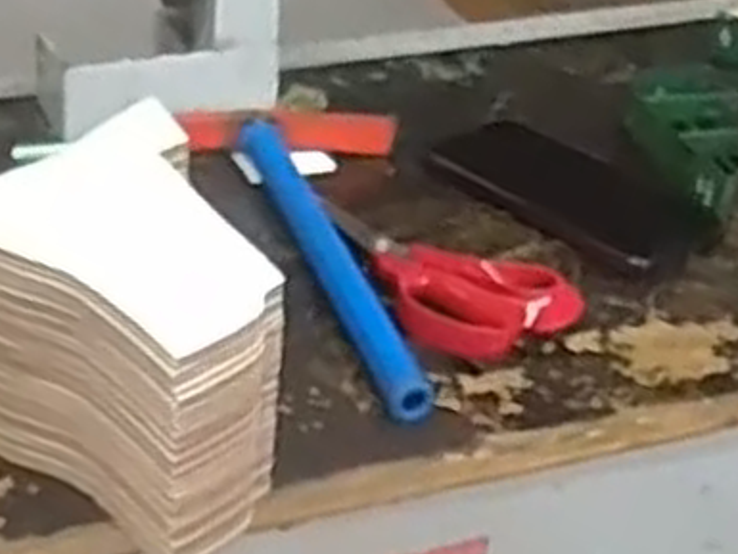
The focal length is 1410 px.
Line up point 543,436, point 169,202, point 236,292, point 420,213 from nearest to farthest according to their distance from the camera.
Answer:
point 236,292
point 169,202
point 543,436
point 420,213

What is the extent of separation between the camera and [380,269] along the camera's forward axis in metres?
0.694

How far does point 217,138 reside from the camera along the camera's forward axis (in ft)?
2.673

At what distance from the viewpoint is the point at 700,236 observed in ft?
2.544

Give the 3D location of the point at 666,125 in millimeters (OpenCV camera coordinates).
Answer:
(170, -87, 828)

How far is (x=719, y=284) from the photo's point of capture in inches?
28.87

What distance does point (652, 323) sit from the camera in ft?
2.284

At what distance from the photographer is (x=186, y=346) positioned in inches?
18.32

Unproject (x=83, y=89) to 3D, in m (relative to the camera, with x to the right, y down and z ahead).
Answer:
(-0.167, -0.110, 0.813)

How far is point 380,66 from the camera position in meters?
0.976

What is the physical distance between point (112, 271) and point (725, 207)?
401 millimetres

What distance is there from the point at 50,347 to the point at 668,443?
0.287 meters

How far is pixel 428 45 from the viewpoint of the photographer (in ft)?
3.286

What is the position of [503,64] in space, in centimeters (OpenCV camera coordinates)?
(9.2, -14.6, 97.8)

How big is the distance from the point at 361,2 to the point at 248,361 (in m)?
1.819

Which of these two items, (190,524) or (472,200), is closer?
(190,524)

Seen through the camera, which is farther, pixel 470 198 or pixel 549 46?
pixel 549 46

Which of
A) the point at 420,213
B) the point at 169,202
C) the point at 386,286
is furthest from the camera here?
the point at 420,213

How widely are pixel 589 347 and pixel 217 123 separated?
0.273 m

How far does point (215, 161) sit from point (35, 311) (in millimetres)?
311

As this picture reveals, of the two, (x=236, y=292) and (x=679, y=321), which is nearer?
(x=236, y=292)

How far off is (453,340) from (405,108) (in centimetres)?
29.4

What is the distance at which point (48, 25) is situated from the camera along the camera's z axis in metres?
1.919
